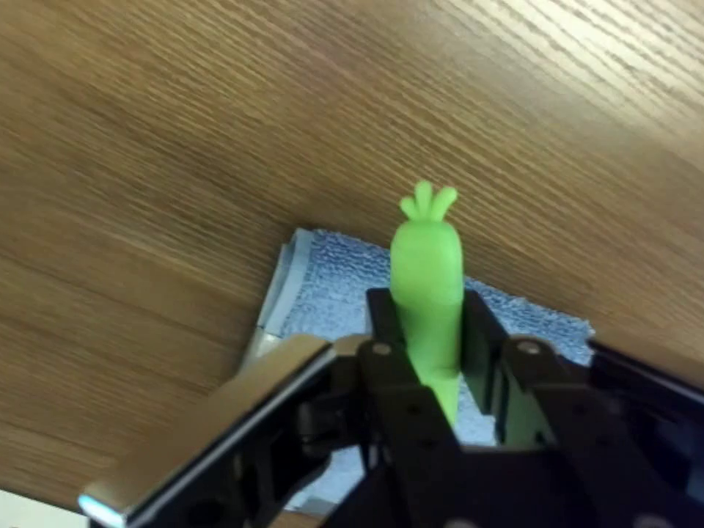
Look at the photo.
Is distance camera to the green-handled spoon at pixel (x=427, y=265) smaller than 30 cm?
yep

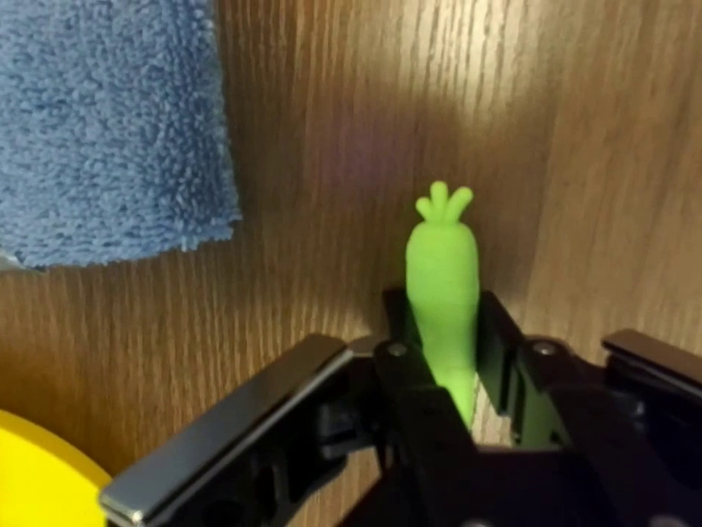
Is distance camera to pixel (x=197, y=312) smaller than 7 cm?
nope

